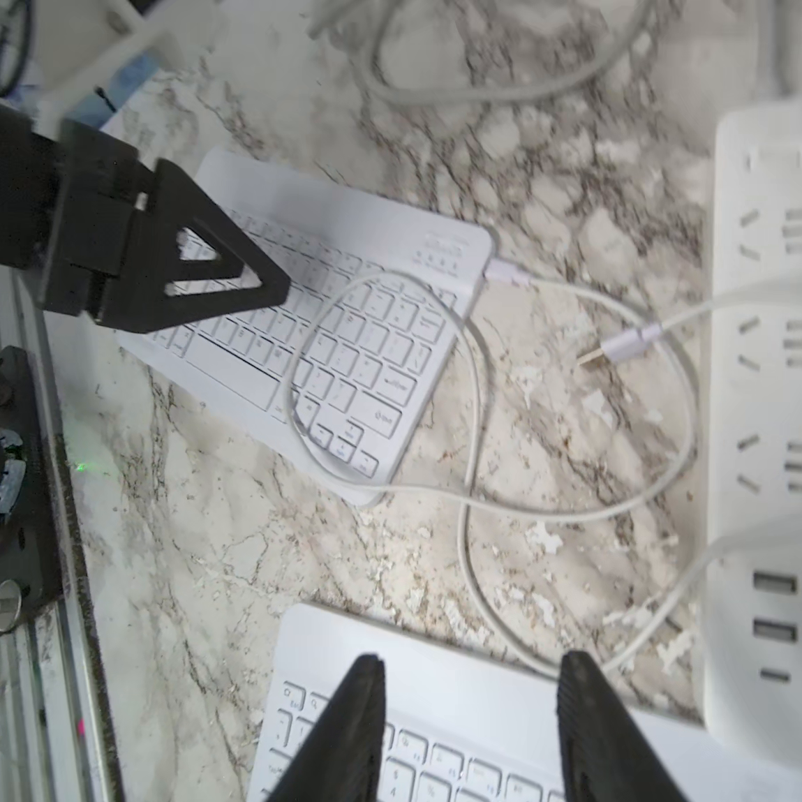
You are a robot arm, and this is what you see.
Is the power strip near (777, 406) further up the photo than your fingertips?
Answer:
yes
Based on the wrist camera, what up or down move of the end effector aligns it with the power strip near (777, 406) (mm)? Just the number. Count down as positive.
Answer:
-17
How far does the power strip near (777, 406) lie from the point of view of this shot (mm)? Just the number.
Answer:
165
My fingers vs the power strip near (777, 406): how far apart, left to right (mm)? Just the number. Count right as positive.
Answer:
111
